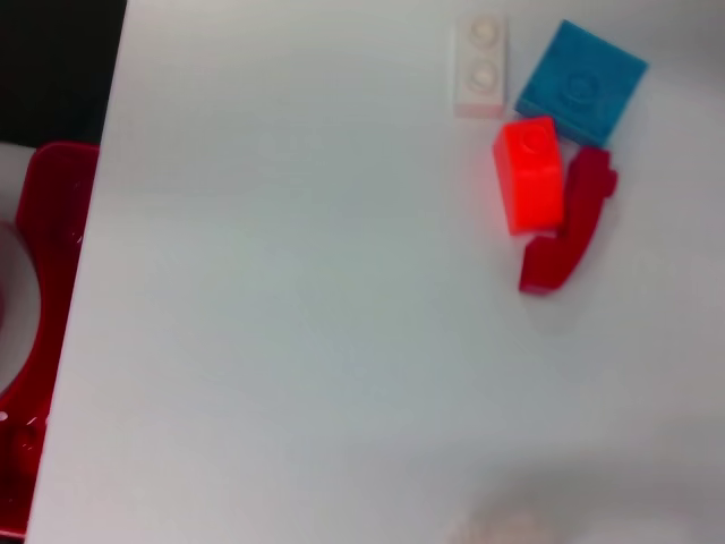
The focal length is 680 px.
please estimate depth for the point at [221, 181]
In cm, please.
23.1 cm.
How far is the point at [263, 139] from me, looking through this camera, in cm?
23.5 cm.
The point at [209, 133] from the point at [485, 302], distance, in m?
0.109 m.
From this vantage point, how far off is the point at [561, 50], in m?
0.229 m.
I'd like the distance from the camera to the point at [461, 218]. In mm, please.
230 mm.
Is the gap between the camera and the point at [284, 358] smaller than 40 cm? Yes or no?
Yes.
